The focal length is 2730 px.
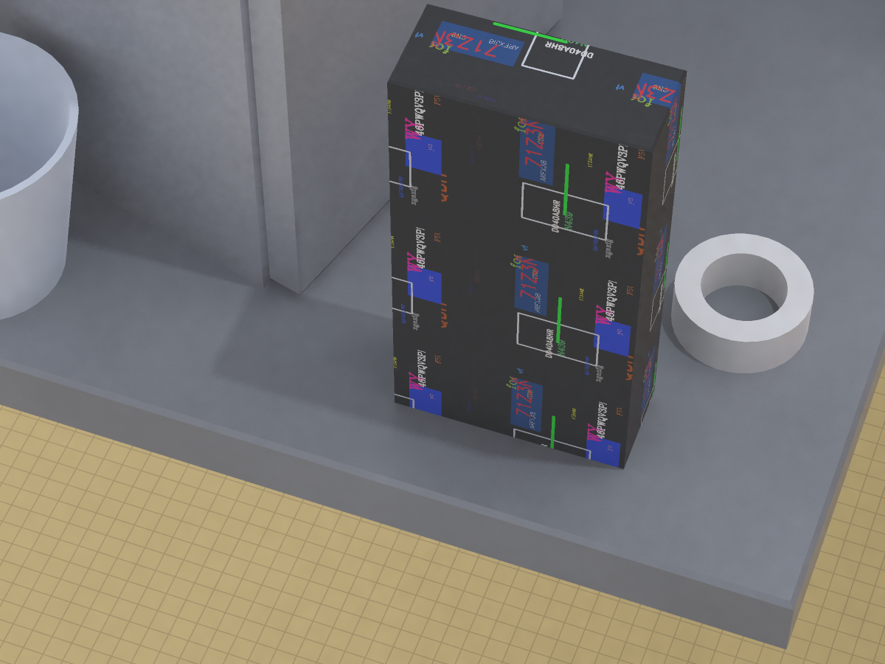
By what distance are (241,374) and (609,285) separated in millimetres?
169

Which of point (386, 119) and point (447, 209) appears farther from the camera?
point (386, 119)

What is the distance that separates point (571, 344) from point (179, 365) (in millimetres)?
160

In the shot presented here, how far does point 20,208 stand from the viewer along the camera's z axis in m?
0.962

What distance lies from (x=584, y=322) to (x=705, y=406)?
94mm

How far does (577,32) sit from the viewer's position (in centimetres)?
111.0

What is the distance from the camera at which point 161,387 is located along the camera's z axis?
39.37 inches

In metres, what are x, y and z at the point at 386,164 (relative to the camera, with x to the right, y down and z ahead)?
(-0.021, -0.063, 1.034)

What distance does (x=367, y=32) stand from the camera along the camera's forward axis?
0.967m

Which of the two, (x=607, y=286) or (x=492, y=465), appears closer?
(x=607, y=286)

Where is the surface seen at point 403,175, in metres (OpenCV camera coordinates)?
(-0.013, -0.051, 0.894)

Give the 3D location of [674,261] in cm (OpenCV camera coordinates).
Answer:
(8.8, -2.7, 103.7)

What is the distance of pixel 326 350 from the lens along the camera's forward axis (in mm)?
1010

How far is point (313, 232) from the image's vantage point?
3.306 ft

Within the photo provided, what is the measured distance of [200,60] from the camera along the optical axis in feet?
3.110

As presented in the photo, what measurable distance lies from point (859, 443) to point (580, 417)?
1.131m

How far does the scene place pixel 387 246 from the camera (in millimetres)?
1041

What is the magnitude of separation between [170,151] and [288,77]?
0.087 metres

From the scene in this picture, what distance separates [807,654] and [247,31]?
112.4 centimetres

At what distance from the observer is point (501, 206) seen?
88.8 centimetres
